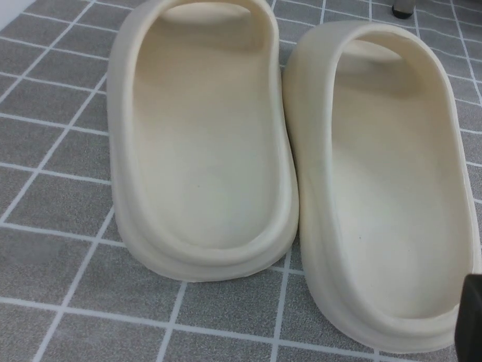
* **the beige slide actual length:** 0.18 m
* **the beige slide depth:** 0.29 m
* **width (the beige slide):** 0.10 m
